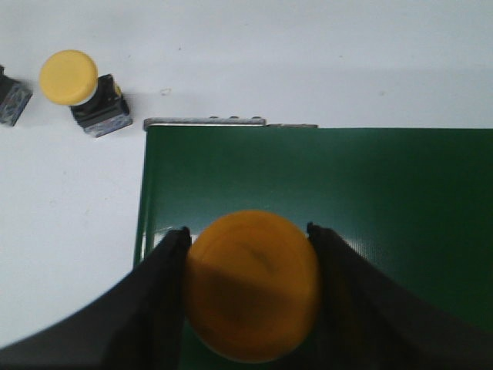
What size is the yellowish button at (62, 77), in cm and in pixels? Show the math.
True size ≈ 3.7 cm
Edge pixels: (39, 77), (97, 77)
Apparent size = 97 − 39 = 58 px
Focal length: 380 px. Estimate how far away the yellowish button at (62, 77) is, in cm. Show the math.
Distance = focal length × true size / apparent size = 380 × 3.7 / 58 = 24.2 cm
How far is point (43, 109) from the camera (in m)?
0.324
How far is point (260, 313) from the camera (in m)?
0.102
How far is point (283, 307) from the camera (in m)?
0.102
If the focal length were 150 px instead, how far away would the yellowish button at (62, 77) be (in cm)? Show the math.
Distance = focal length × true size / apparent size = 150 × 3.7 / 58 = 9.6 cm
